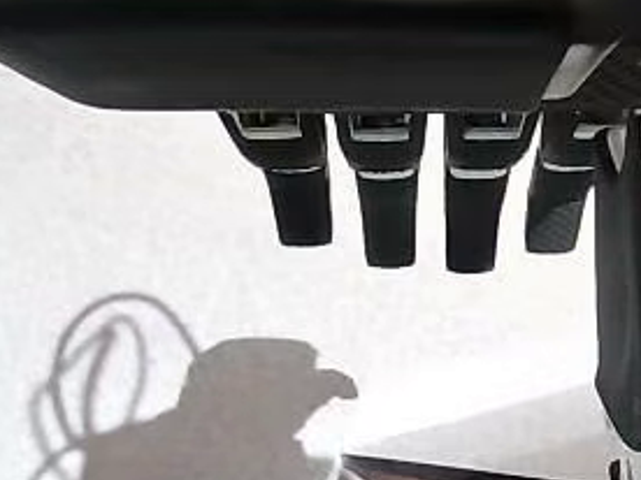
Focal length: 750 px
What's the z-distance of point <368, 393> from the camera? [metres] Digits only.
0.54
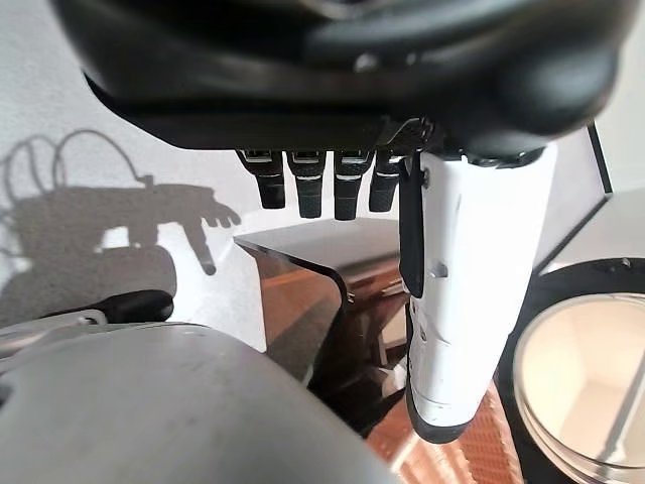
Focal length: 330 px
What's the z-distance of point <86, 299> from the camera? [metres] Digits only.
0.48
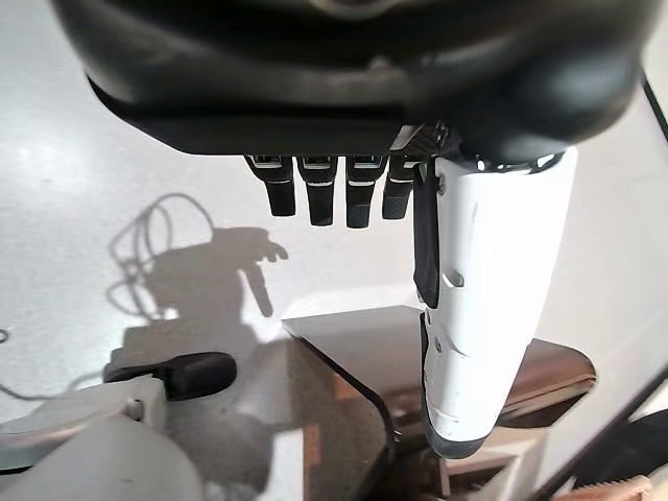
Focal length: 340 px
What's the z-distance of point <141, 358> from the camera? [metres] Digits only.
0.50
